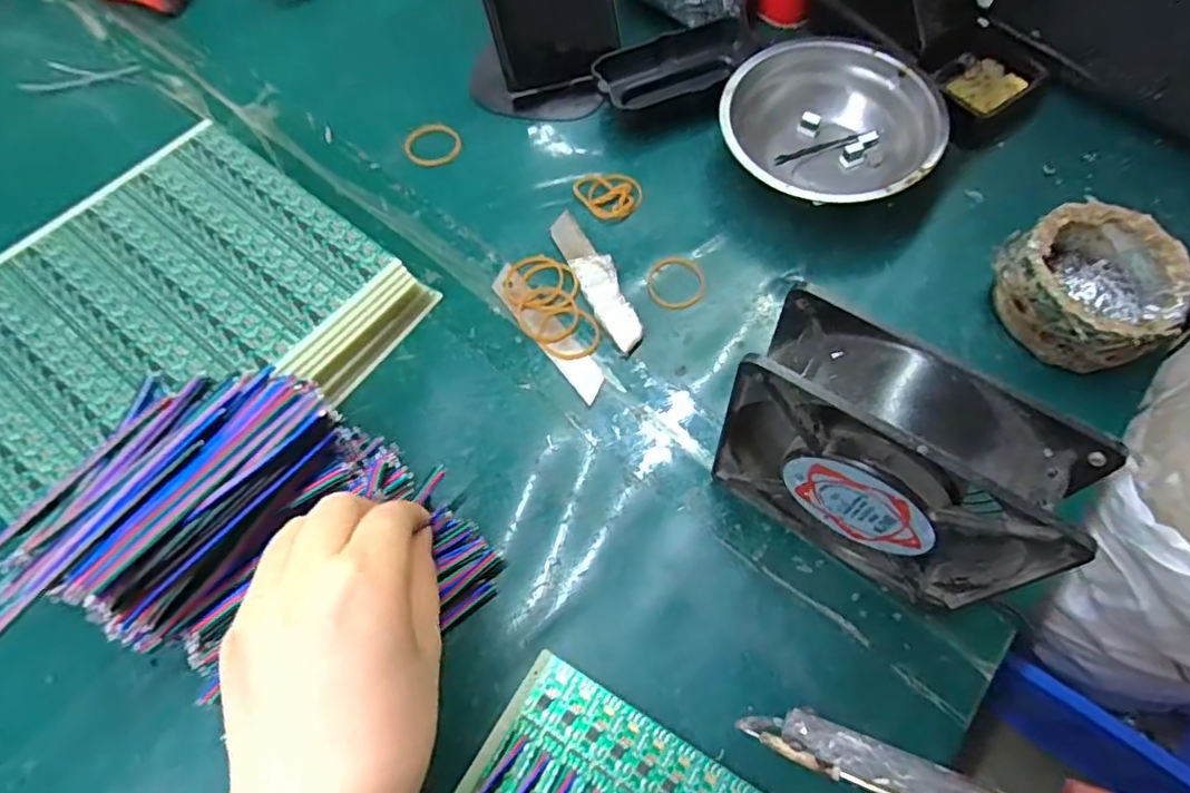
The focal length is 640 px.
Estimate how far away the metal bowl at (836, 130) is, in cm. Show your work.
Edges: (718, 120), (949, 120)
Physical span ≈ 13.9 cm
Span in pixels = 949 - 718 = 231 px
Depth = focal length × physical span / span in pixels = 640 × 13.9 / 231 = 38.5 cm
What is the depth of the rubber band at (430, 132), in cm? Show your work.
Edges: (402, 145), (463, 145)
Physical span ≈ 3.8 cm
Span in pixels = 463 - 402 = 61 px
Depth = focal length × physical span / span in pixels = 640 × 3.8 / 61 = 39.9 cm
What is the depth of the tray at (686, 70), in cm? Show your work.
Edges: (598, 87), (757, 41)
Physical span ≈ 10.9 cm
Span in pixels = √((757 - 598)² + (87 - 41)²) = 166 px
Depth = focal length × physical span / span in pixels = 640 × 10.9 / 166 = 42.0 cm
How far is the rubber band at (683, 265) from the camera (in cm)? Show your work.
Edges: (645, 283), (706, 283)
Physical span ≈ 3.5 cm
Span in pixels = 706 - 645 = 61 px
Depth = focal length × physical span / span in pixels = 640 × 3.5 / 61 = 36.7 cm
